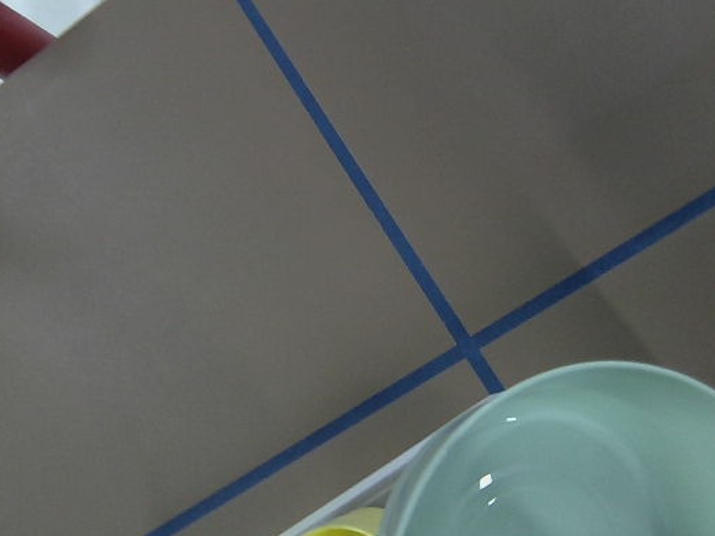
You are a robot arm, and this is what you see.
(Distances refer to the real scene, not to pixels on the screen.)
Measure the point at [94, 437] to the point at [542, 503], straight line.
It comes to 0.379 m.
Please identify which of the point at [674, 319] and the point at [542, 503] is nearest the camera.
The point at [542, 503] is the nearer one.
How far from the camera would you say the point at [94, 437] is?
The camera is 0.485 m from the point at [94, 437].
Between the point at [673, 4] and the point at [35, 168], which is at greater depth?
The point at [35, 168], I'd say.
Please compute the straight-line distance between the point at [259, 443] and the point at [35, 168].
About 0.299 m, straight-line.
Judging from the image, how far is the point at [674, 319] from the point at [190, 451]?
It's about 0.338 m.
What's the camera depth reading for the point at [190, 451]?
It's roughly 0.464 m from the lens.
How far from the camera would you say the point at [259, 443] is?
Somewhere near 0.451 m.
